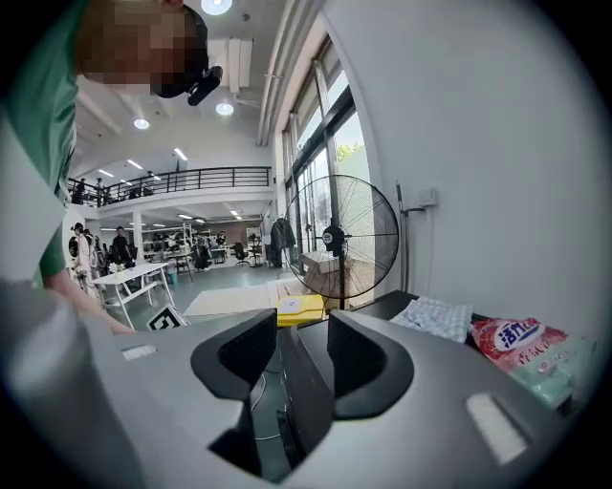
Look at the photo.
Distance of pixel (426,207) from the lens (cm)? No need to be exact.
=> I'd say 60cm.
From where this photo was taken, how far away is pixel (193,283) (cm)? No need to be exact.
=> Depth: 319cm.
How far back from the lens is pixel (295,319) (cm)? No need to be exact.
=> 86cm or so.
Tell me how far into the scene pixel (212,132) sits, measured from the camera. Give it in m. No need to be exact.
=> Looks like 4.13m.
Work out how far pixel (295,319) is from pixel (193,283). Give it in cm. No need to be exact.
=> I get 375cm.
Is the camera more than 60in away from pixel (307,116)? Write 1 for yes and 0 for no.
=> 1
